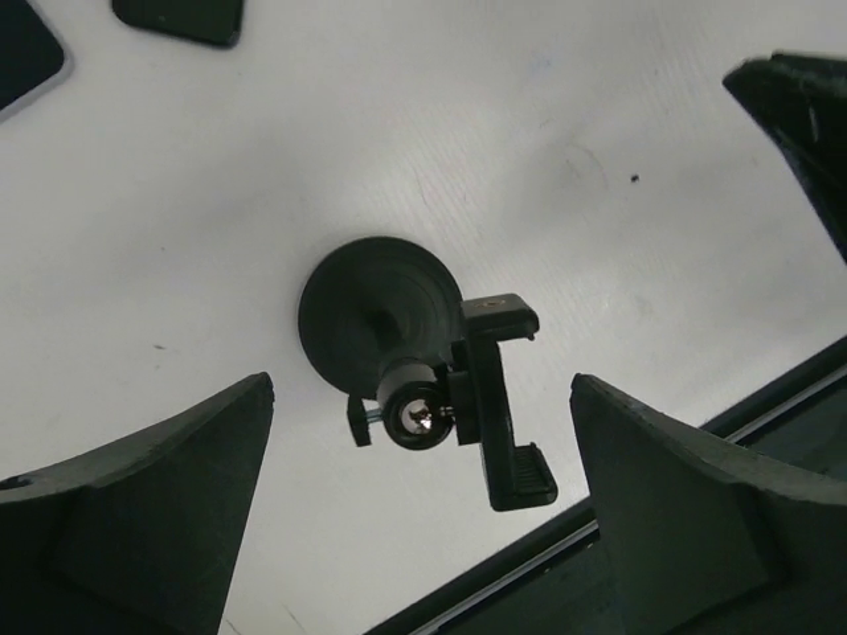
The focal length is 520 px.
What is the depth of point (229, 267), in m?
0.338
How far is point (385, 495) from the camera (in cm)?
38.7
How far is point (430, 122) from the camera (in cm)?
33.8
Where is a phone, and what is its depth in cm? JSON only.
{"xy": [201, 20], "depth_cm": 29.9}
